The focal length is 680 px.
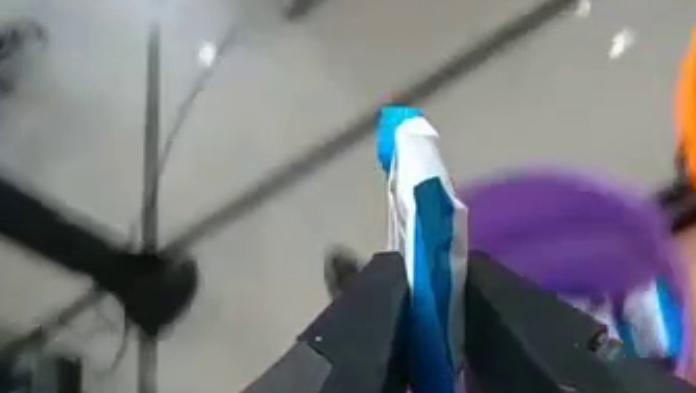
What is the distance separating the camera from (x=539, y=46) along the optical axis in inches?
65.71

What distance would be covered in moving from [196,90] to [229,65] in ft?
0.51

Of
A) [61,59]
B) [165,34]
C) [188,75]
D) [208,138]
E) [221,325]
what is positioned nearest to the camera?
[221,325]

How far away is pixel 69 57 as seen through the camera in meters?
3.30

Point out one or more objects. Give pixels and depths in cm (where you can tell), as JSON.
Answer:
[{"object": "blue-and-white candy", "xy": [414, 188]}, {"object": "purple bucket", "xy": [574, 260], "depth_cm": 30.0}]

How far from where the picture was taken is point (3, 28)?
3.82 metres

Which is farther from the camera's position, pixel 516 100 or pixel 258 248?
pixel 258 248

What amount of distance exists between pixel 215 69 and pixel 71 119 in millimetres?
841

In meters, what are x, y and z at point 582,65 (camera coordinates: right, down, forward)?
(0.554, -0.309, 1.564)

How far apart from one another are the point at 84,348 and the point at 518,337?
7.115ft

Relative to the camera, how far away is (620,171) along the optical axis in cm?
137.3

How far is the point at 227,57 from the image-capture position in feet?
8.10

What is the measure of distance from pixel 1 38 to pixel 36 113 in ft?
2.88

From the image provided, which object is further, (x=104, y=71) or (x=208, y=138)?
(x=104, y=71)

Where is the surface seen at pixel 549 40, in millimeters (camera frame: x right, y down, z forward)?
(504, -390, 1659)

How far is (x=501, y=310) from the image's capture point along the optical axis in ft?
0.27

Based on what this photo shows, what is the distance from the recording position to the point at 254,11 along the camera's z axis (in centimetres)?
253.9

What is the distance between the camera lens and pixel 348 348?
0.07 meters
